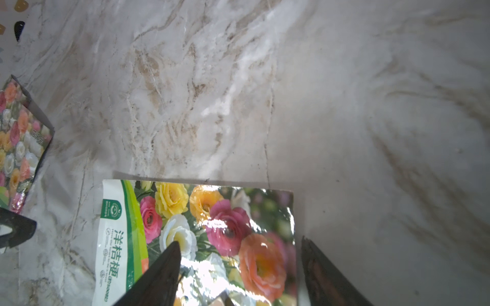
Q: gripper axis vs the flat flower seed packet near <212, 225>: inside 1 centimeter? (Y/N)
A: N
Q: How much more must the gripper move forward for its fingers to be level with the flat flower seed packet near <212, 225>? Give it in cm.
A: 2.3 centimeters.
